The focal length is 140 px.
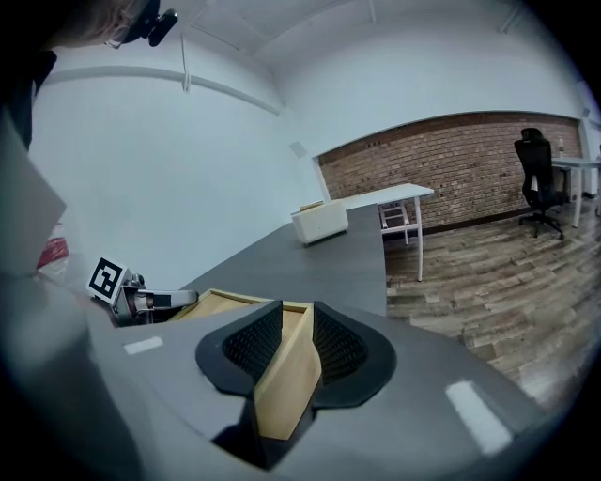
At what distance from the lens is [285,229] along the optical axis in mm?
1067

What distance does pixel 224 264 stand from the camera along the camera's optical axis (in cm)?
68.9

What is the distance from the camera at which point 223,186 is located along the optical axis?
835mm

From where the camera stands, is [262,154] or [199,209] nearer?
[199,209]

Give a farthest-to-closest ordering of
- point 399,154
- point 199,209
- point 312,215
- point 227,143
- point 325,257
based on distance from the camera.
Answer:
point 399,154
point 227,143
point 199,209
point 312,215
point 325,257

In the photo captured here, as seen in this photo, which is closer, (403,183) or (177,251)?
(177,251)

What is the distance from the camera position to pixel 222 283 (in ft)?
1.561

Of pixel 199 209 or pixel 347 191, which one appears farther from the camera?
pixel 347 191

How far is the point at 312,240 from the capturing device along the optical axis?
1.738 ft

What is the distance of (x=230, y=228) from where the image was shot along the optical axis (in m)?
0.837

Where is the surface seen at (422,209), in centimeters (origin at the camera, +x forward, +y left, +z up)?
(147.2, -158.4, 35.6)

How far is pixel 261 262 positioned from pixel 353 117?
190.6 centimetres

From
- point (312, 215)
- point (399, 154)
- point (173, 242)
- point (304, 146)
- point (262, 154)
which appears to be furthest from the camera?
point (304, 146)

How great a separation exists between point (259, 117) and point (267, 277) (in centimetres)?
166.0

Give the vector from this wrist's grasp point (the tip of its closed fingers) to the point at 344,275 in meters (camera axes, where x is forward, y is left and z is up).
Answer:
(0.190, -0.106, -0.030)

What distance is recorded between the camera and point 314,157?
1.785 meters

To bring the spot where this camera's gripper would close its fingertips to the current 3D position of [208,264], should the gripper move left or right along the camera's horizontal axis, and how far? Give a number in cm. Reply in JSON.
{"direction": "left", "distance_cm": 48.4}

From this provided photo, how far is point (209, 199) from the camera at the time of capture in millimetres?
743

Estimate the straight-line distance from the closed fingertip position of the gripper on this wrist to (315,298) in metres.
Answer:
0.173

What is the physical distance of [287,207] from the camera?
54.85 inches

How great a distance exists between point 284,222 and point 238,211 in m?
0.477

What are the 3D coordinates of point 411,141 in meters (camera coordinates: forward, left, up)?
(1.236, -1.352, 1.155)

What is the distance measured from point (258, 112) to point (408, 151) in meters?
1.803

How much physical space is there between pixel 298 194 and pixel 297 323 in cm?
158.1

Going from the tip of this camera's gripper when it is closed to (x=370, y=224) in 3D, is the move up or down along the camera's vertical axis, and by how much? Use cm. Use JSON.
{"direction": "up", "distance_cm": 10.9}

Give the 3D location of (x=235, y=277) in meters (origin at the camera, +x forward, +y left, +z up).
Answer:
(0.490, 0.236, -0.148)

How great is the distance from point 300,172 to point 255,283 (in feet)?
5.485
